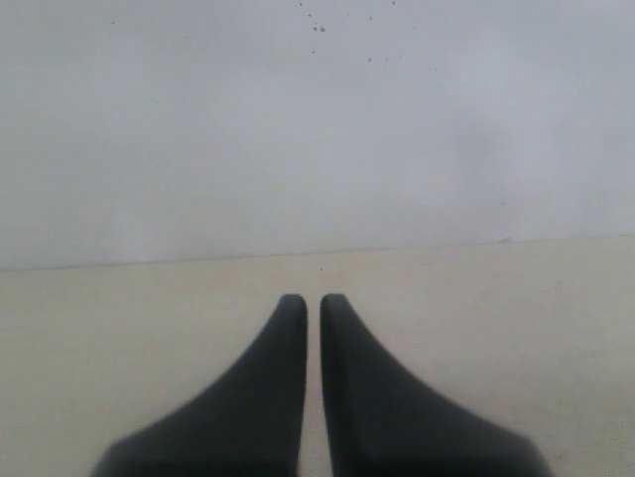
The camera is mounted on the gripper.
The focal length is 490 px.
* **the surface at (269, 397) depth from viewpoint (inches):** 2.7
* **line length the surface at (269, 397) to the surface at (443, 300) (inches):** 24.0
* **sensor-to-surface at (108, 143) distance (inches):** 25.3
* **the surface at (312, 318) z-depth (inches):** 3.9
